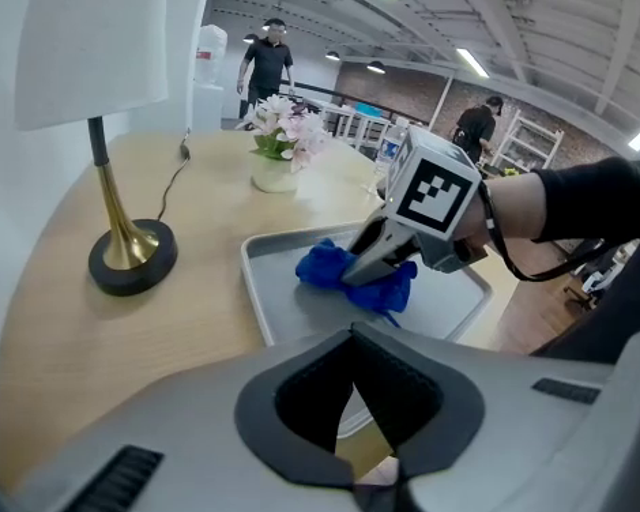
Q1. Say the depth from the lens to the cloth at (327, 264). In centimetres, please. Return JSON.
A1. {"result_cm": 26.1}

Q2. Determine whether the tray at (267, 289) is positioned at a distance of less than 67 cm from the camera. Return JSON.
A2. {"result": true}

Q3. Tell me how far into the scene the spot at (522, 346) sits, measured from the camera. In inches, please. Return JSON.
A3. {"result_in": 43.0}

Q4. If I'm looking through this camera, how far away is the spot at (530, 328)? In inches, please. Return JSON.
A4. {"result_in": 48.0}

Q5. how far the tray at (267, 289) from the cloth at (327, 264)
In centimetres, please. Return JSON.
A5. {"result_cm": 8.4}

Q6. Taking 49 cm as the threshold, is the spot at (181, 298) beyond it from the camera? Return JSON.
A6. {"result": false}

